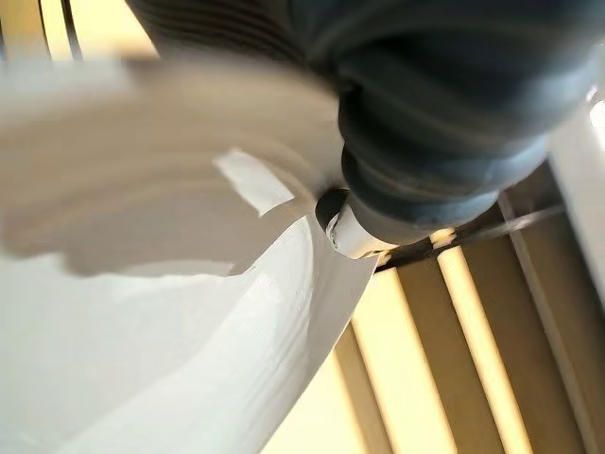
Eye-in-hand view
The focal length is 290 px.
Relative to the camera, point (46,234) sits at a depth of 0.093 metres.
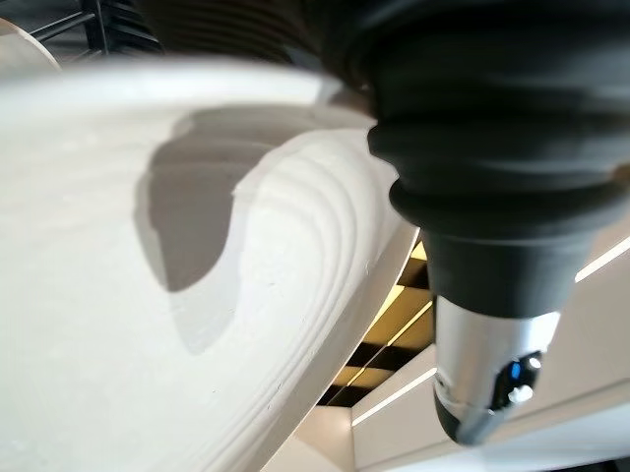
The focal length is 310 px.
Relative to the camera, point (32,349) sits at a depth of 0.110 metres.
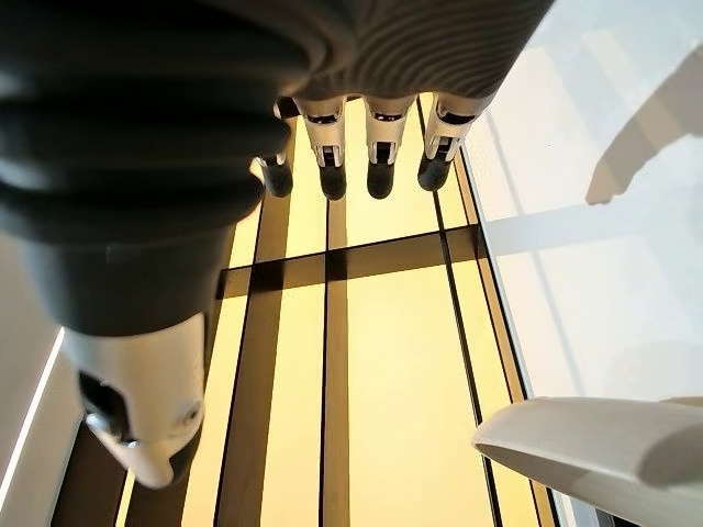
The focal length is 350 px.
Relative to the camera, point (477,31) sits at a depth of 0.072 metres.
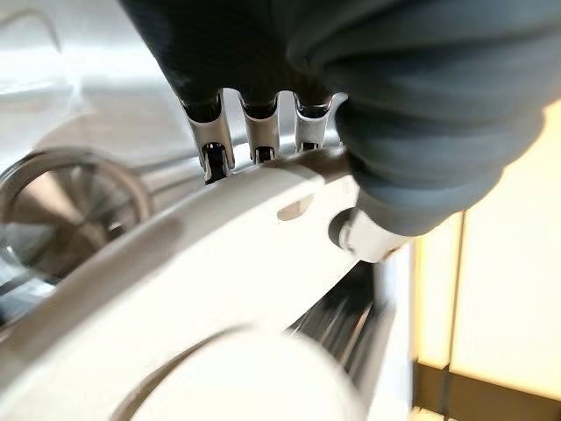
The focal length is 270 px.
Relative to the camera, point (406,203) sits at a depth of 0.069 metres.
